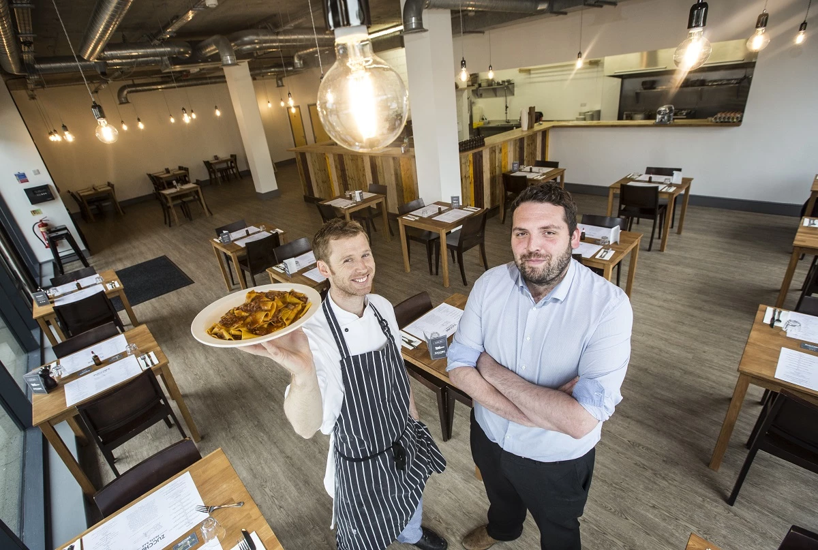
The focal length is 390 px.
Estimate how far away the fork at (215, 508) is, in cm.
168.8
